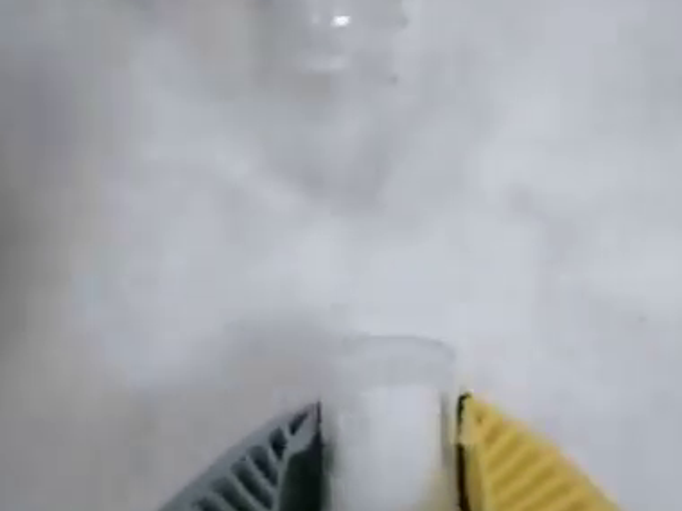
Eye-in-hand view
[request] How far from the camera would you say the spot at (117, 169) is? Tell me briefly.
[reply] From the viewpoint of this photo, the spot at (117, 169) is 136mm away.
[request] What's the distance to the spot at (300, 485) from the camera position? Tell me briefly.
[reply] The depth of the spot at (300, 485) is 109mm.
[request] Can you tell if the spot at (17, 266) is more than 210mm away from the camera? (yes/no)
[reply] no
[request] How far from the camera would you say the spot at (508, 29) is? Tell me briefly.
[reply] The spot at (508, 29) is at a depth of 123mm.
